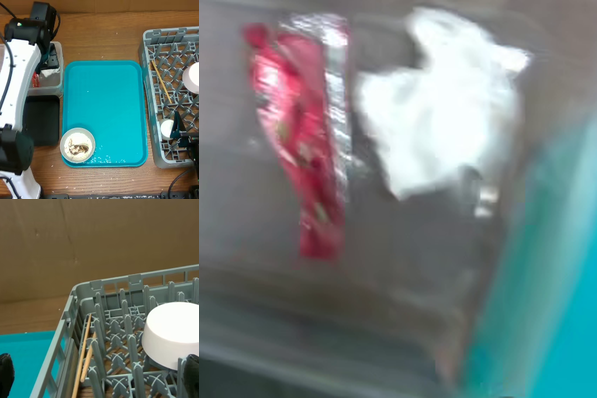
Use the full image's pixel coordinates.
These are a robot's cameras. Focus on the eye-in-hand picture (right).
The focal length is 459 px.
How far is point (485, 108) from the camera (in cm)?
22.9
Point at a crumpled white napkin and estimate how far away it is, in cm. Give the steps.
Position in the image: (443, 120)
Endpoints: (362, 118), (513, 73)
Size in the image = √((513 - 362)² + (118 - 73)²) = 158 px
True size ≈ 8.6 cm
Depth = focal length × true size / size in the image = 459 × 8.6 / 158 = 25.0 cm
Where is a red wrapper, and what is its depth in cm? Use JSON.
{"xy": [303, 141], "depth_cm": 25.3}
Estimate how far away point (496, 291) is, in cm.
26.8
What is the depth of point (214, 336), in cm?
21.0
